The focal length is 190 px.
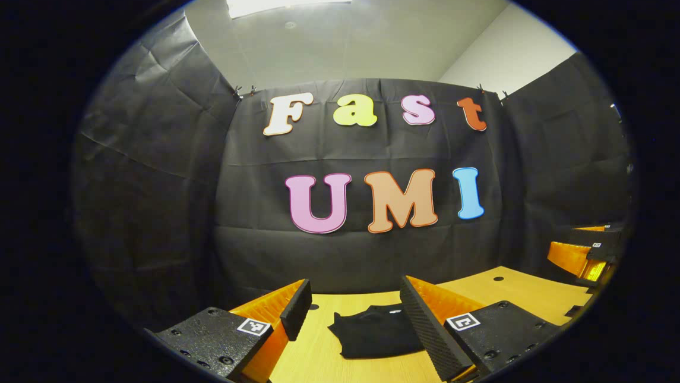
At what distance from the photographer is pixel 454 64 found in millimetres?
1572

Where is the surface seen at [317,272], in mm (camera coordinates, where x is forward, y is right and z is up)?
(742, -102, -398)

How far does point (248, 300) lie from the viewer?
2.302 ft

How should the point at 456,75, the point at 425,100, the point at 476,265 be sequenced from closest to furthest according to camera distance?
the point at 476,265 < the point at 425,100 < the point at 456,75

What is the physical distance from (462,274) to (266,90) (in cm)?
164.8

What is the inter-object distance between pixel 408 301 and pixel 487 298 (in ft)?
2.198

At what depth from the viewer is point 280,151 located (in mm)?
878

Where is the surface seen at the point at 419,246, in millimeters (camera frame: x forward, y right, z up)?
(739, 345, -276)

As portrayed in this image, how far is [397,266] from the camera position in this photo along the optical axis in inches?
28.80

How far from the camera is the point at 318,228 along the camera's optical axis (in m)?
0.784

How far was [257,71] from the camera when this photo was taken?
5.909 feet

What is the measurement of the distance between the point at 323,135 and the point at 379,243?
2.059ft

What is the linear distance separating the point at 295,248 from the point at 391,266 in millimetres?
422

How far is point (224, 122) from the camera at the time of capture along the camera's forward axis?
86.3 cm

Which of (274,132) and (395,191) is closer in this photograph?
(395,191)

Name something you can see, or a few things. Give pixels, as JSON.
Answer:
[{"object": "desk", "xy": [524, 290]}, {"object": "garment", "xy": [375, 335]}]

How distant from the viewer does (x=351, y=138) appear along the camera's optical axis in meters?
0.868

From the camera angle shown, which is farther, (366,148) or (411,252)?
(366,148)
